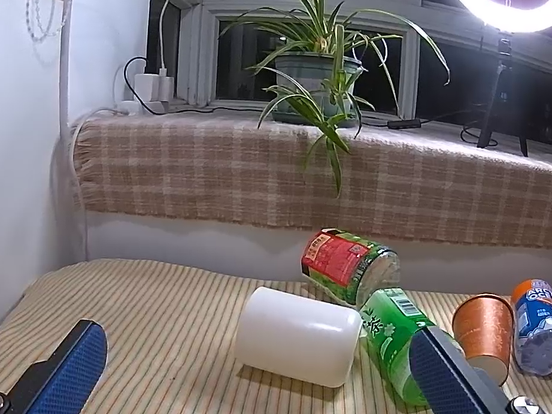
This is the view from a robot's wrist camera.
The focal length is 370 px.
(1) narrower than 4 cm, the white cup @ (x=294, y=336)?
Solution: no
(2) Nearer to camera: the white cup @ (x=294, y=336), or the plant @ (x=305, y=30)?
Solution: the white cup
